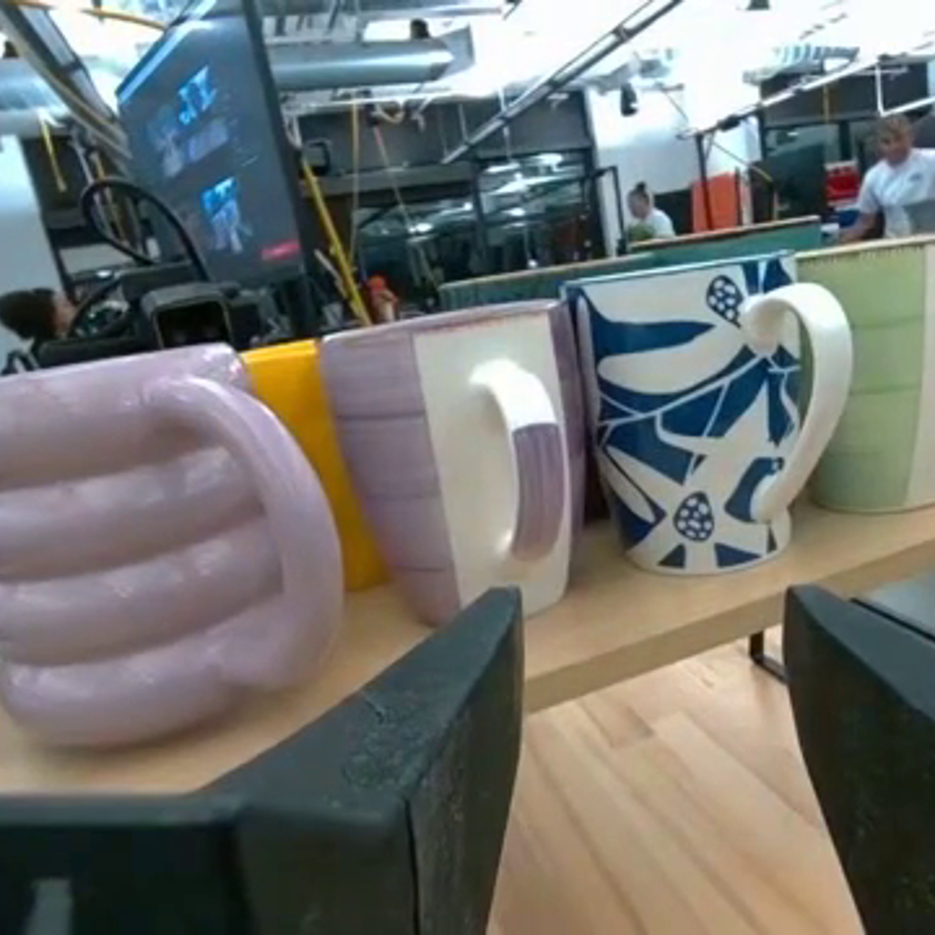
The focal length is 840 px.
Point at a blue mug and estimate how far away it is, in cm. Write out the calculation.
Position in the image: (707, 440)
Endpoints: (699, 264), (749, 563)
Size in pixels = √((749 - 699)² + (563 - 264)²) = 303 px
Physical size ≈ 10.7 cm
Depth = focal length · physical size / size in pixels = 840 · 10.7 / 303 = 29.7 cm
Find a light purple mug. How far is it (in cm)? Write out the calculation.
Position in the image: (141, 523)
Endpoints: (90, 364), (202, 721)
Size in pixels = √((202 - 90)² + (721 - 364)²) = 374 px
Physical size ≈ 10.1 cm
Depth = focal length · physical size / size in pixels = 840 · 10.1 / 374 = 22.7 cm
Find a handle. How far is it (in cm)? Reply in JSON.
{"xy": [801, 299], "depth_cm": 25.2}
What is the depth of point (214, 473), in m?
0.22
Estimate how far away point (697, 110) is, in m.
4.68
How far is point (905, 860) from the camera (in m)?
0.08
